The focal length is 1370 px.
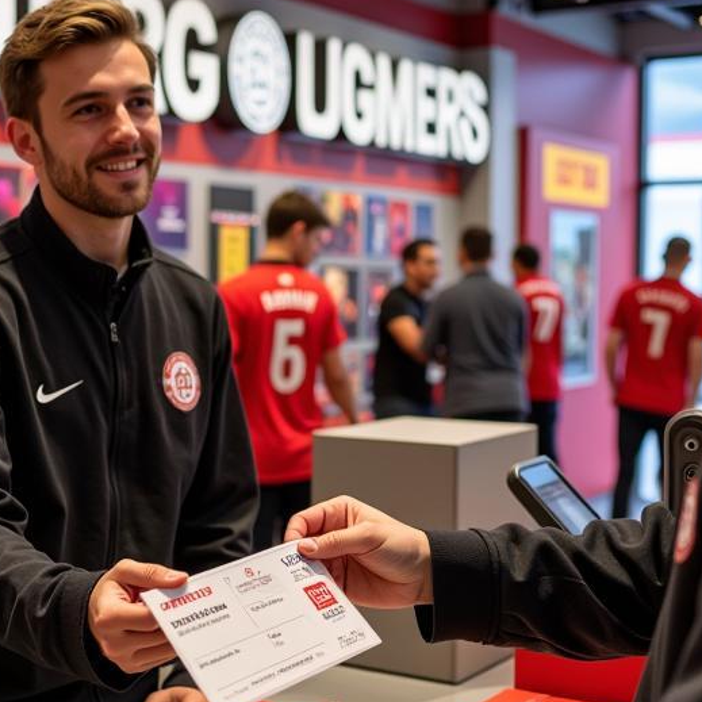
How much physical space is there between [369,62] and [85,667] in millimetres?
6771

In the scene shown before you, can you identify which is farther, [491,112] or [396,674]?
[491,112]

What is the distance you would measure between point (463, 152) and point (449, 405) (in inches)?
95.4

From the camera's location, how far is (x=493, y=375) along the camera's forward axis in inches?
284

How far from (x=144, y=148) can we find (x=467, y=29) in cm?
767

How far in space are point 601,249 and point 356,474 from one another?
890 centimetres

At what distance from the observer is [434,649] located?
2.40 m

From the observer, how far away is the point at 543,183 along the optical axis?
33.2 ft

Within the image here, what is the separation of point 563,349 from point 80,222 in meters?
8.35

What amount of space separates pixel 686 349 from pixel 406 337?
1.99m

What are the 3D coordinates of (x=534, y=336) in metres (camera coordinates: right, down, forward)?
(1.15, -0.09, 8.71)

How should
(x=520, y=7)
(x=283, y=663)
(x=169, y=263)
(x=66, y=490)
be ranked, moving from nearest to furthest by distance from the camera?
(x=283, y=663)
(x=66, y=490)
(x=169, y=263)
(x=520, y=7)

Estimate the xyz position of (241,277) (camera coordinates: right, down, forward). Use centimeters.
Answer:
(-44, -29, 553)

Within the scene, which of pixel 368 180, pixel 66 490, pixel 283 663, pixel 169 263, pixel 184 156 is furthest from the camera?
pixel 368 180

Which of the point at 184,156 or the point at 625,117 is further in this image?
the point at 625,117

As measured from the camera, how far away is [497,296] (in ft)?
23.7

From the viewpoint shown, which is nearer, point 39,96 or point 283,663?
point 283,663

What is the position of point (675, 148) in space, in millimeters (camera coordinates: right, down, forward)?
(2722, -1698, 11828)

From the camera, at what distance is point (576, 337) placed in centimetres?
1088

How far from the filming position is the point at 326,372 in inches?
235

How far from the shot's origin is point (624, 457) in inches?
336

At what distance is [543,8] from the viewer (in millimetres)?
9985

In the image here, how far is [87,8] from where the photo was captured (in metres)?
2.10
